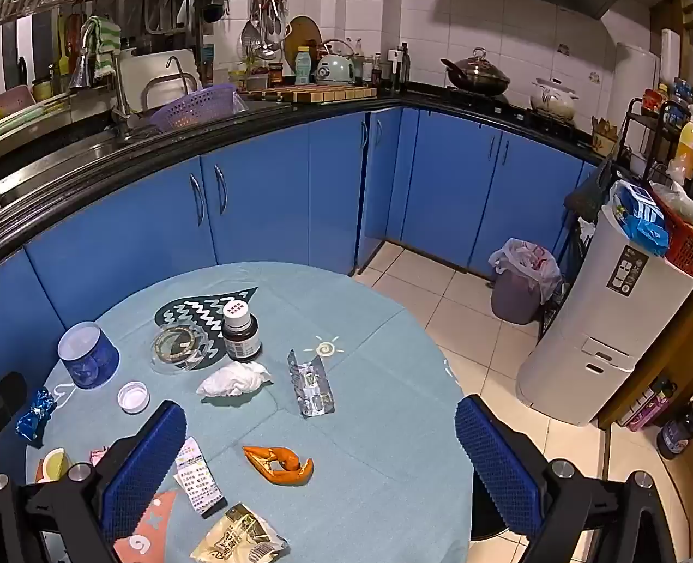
The picture puts the orange wrapper near <279, 465> at a depth of 28.4 centimeters.
The picture puts the lined trash bin near <522, 284> at a depth of 125.0 centimeters.
The picture puts the point at <145, 272> at a depth of 56.0 centimeters.
The picture puts the point at <439, 283> at a depth of 156.9 centimeters.
The picture puts the point at <228, 242> at a depth of 75.4 centimeters.
The picture puts the point at <511, 383> at a depth of 111.2 centimeters.
Of the pair the point at <171, 359> and the point at <315, 544>, the one farther out is the point at <171, 359>.
